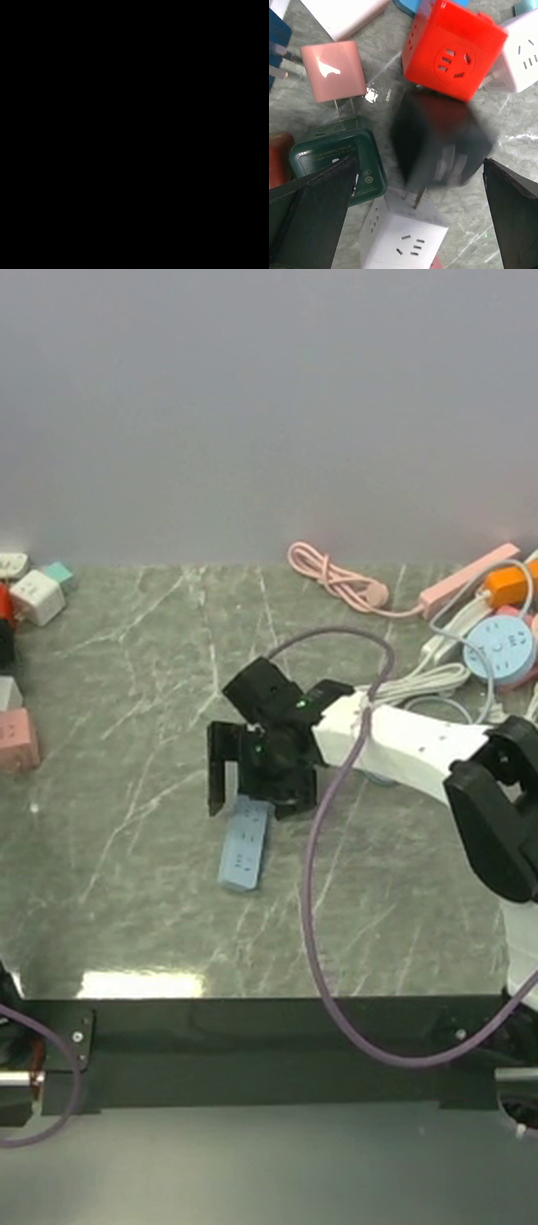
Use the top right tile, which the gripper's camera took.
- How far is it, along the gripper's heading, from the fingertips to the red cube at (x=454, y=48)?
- 0.063 meters
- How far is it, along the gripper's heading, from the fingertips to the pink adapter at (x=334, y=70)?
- 0.061 meters
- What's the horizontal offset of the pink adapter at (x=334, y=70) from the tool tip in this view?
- 0.066 meters left
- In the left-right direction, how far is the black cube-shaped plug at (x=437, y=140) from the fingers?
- 0.012 meters right
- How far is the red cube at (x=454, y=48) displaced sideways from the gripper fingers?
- 0.023 meters right
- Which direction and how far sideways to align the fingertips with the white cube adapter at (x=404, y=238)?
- 0.014 meters left
